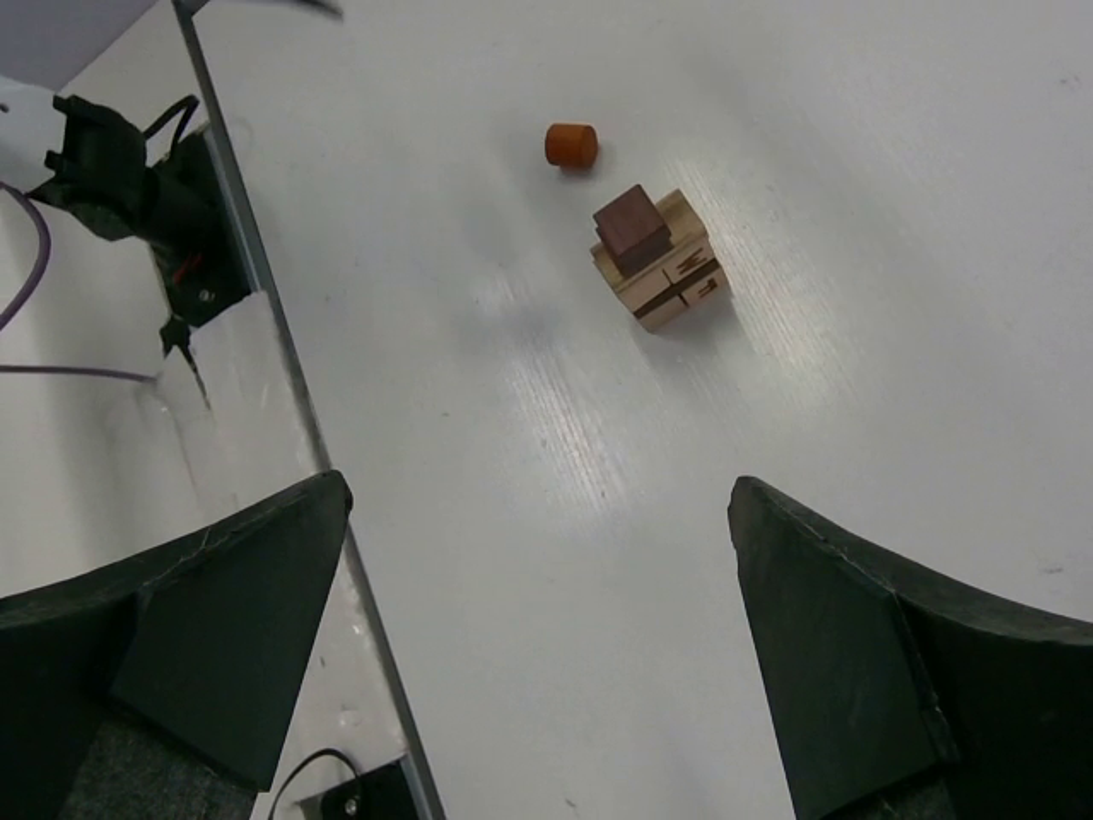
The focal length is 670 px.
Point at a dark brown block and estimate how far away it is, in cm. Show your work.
Position in the image: (636, 234)
Edges: (613, 202), (652, 260)
Size in the image = √((652 - 613)² + (260 - 202)²) = 70 px
True size ≈ 3.7 cm
Depth = focal length · true size / size in the image = 670 · 3.7 / 70 = 35.4 cm
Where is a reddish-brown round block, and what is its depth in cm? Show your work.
Position in the image: (571, 144)
Edges: (545, 146), (596, 146)
Size in the image = 596 - 545 = 51 px
True size ≈ 3.7 cm
Depth = focal length · true size / size in the image = 670 · 3.7 / 51 = 48.6 cm
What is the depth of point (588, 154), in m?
0.48
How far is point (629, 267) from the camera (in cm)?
35.9
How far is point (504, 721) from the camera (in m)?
0.45
